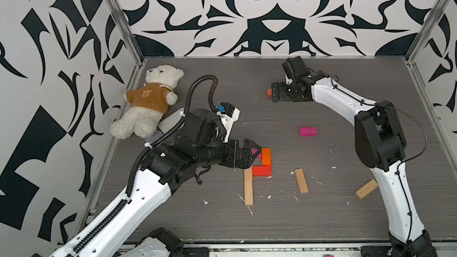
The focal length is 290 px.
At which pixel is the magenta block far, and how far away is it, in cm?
(303, 131), 100.0 cm
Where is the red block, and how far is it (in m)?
(264, 170), 0.913 m
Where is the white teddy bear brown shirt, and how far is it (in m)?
(149, 102), 0.996 m
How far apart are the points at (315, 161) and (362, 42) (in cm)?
57.7
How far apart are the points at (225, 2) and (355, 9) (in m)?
0.496
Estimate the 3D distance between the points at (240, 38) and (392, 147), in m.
0.769
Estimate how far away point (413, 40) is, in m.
1.218
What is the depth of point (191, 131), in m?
0.568
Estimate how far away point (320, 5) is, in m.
1.093
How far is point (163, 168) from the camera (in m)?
0.518
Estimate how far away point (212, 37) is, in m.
1.198
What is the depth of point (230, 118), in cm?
68.6
